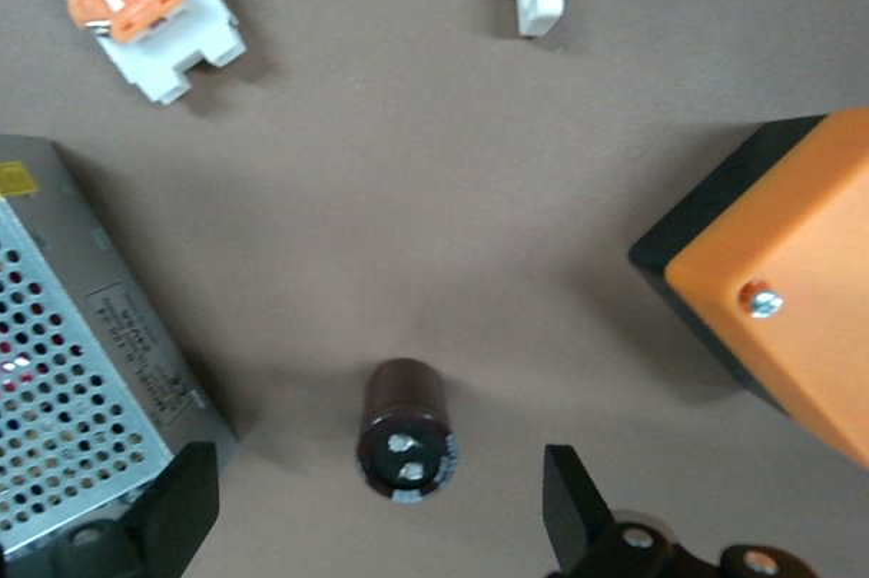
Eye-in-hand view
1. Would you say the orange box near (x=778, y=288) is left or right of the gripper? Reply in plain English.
Aligning the TCP with the orange box near (x=778, y=288) requires a shift to the right.
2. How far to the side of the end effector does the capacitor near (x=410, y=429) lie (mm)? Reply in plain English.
The sideways correction needed to align the end effector with the capacitor near (x=410, y=429) is 9 mm to the right.
